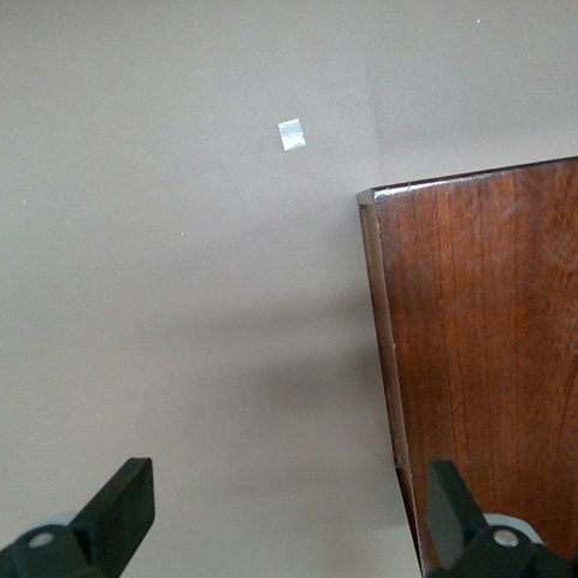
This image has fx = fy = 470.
the box at (546, 363) depth along approach from the jaw tips (m): 0.18
the box at (546, 363) left-right relation to gripper: right
